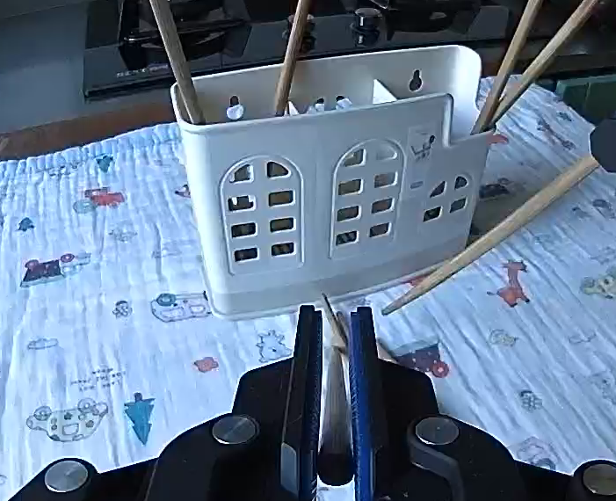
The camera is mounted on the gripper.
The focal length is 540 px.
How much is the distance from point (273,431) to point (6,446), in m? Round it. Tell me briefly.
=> distance from point (273,431) to point (6,446) is roughly 0.27 metres
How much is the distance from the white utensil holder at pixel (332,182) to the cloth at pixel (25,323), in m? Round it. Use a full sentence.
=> distance from the white utensil holder at pixel (332,182) to the cloth at pixel (25,323) is roughly 0.23 metres
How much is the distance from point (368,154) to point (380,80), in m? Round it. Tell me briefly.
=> distance from point (368,154) to point (380,80) is roughly 0.07 metres
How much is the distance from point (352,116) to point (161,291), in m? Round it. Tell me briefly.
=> distance from point (352,116) to point (161,291) is roughly 0.19 metres
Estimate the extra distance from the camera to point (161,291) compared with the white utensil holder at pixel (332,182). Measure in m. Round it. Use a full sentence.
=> Subtracting the depth of the white utensil holder at pixel (332,182) from that of point (161,291) gives 0.07 metres.
